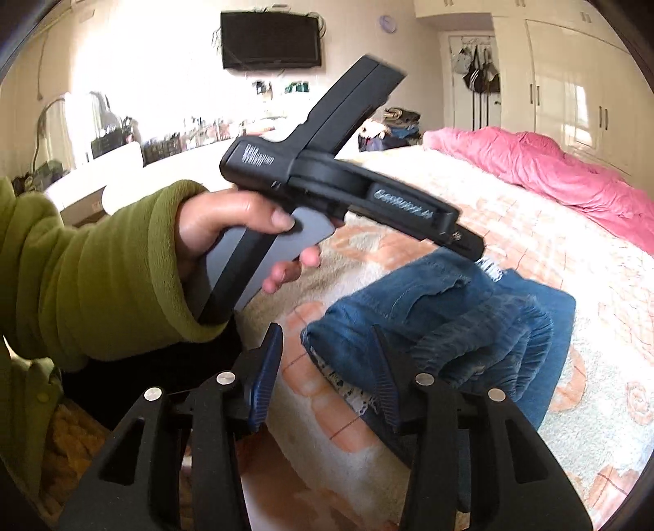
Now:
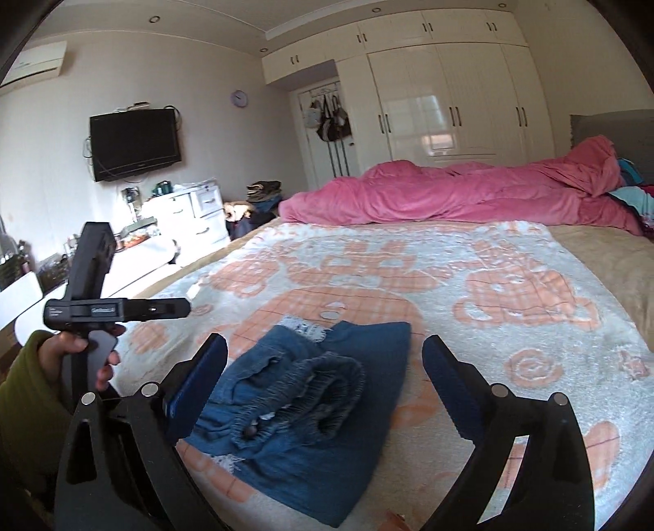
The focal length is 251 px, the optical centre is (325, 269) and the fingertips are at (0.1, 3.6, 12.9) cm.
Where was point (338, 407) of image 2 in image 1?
[522, 366]
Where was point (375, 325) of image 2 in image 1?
[549, 288]
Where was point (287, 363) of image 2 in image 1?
[476, 292]
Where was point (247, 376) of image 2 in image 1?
[432, 292]
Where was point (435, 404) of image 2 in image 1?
[580, 397]
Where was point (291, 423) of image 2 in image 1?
[485, 370]
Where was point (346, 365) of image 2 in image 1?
[541, 320]
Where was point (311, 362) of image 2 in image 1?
[520, 301]
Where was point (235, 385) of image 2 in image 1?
[418, 299]
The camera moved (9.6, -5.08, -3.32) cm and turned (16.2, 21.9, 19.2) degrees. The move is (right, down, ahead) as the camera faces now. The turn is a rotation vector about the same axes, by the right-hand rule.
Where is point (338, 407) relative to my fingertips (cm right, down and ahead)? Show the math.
Match in image 1: (522, 366)
Lens distortion: too large to triangulate
Depth ≈ 19.5 cm
Right of the camera ≈ 1.1 cm
Down from the camera ≈ 12.1 cm
Offset = (right, down, depth) − fingertips = (1.1, 12.1, 19.5) − (0.1, 3.6, 12.9) = (1.0, 8.5, 6.6) cm
Between the fingers? no
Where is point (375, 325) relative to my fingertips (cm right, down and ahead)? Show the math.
Match in image 1: (549, 288)
Lens distortion: too large to triangulate
Depth ≈ 28.8 cm
Right of the camera ≈ 5.9 cm
Down from the camera ≈ 6.7 cm
Offset = (right, down, depth) − fingertips = (5.9, 6.7, 28.8) − (0.1, 3.6, 12.9) = (5.8, 3.1, 15.9) cm
Between the fingers? no
